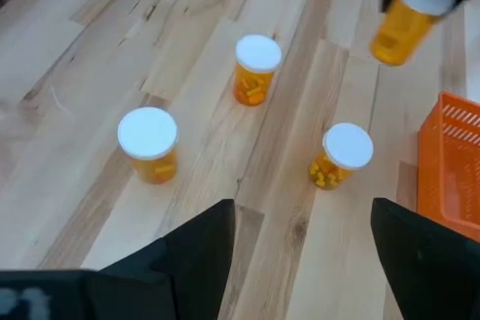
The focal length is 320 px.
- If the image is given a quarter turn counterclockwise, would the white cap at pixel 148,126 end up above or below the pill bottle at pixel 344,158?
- Below.
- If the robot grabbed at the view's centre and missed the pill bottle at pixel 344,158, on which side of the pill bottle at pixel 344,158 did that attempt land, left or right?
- Left.
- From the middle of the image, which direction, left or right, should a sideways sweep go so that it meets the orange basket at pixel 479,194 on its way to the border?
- Right.
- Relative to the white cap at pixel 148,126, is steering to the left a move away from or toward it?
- Toward.
